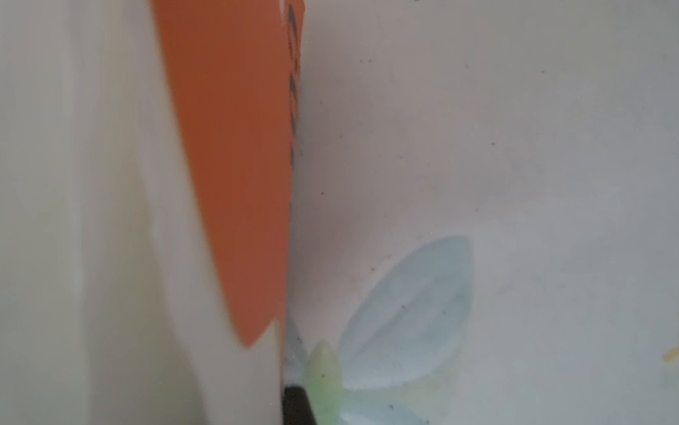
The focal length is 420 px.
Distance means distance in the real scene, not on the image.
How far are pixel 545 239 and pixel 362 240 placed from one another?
63 millimetres

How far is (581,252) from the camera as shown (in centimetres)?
16.1

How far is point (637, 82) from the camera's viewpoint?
0.162 metres

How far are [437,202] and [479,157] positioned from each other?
0.021 meters

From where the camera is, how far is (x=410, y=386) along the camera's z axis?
15.6 centimetres

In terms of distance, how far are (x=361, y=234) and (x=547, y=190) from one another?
0.218 ft

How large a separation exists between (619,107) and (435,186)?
0.070m

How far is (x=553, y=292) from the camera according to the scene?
0.160 m

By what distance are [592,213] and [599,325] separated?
0.115 ft

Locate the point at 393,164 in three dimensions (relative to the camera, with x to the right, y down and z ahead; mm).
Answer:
(18, -16, 156)

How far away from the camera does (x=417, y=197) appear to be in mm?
156

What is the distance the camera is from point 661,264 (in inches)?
6.41

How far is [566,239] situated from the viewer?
160mm

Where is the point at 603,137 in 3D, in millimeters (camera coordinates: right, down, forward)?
(91, -26, 162)

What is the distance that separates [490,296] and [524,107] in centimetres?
6.3

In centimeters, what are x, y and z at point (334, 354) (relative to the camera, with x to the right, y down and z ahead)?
(-0.3, 4.6, 15.4)

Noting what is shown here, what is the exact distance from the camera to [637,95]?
0.163 metres

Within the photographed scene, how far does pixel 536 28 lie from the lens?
0.524 feet
